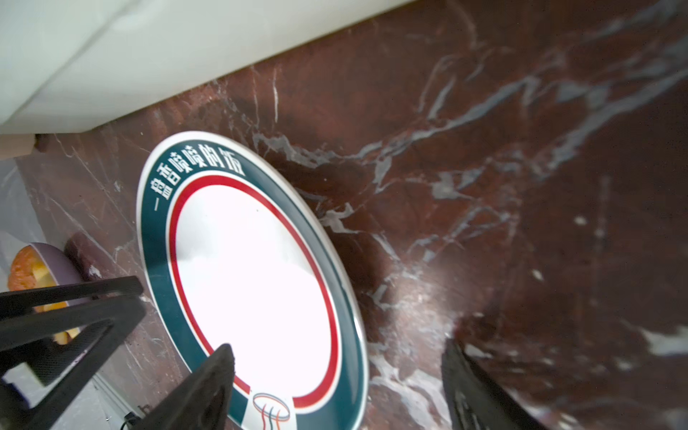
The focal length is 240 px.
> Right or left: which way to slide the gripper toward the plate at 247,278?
left
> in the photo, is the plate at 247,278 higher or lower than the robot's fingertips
higher
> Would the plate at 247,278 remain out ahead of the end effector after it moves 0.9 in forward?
yes
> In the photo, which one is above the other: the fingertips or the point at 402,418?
the fingertips
